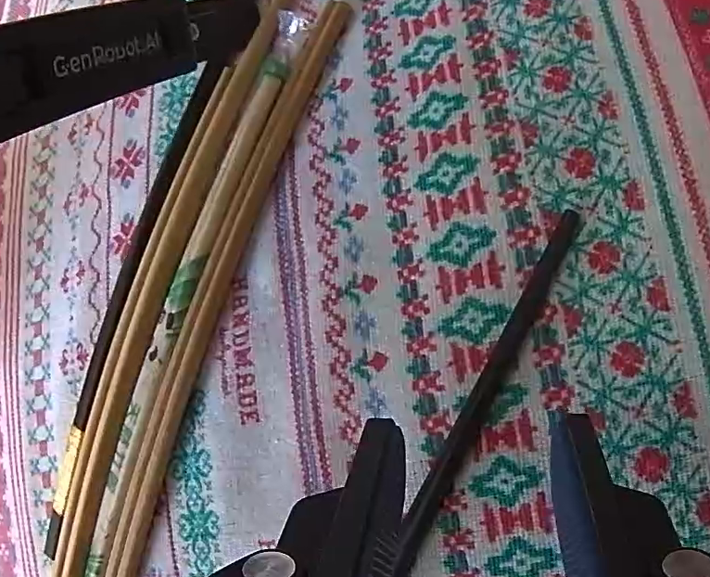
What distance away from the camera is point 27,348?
0.248m

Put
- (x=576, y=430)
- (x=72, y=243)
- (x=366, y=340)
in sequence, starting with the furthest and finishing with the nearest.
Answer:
(x=72, y=243) → (x=366, y=340) → (x=576, y=430)

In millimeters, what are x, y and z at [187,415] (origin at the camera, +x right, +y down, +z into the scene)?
(-50, 37, 195)

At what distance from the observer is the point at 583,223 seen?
141 millimetres

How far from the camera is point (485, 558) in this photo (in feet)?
0.458

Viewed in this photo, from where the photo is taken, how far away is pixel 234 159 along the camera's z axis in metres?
0.193

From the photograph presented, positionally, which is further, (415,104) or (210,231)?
(210,231)

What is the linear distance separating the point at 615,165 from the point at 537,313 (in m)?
0.037

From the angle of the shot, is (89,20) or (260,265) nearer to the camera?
(89,20)

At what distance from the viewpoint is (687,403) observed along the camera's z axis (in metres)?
0.122

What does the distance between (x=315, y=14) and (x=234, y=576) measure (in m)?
0.167

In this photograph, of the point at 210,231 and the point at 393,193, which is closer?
the point at 393,193

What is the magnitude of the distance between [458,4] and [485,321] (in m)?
0.085

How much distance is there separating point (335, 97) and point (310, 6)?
0.038m

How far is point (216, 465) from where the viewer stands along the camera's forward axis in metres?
0.185

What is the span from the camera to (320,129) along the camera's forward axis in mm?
186

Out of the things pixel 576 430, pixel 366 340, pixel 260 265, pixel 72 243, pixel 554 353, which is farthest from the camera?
pixel 72 243

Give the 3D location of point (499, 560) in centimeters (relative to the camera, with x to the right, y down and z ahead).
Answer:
(2.9, 6.0, 13.8)

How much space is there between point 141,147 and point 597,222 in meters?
0.161

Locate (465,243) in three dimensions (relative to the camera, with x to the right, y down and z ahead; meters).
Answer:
(0.026, -0.010, 0.155)

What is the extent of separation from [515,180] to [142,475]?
5.47 inches

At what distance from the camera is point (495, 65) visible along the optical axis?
0.160m

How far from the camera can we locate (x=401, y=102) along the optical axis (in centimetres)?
17.3
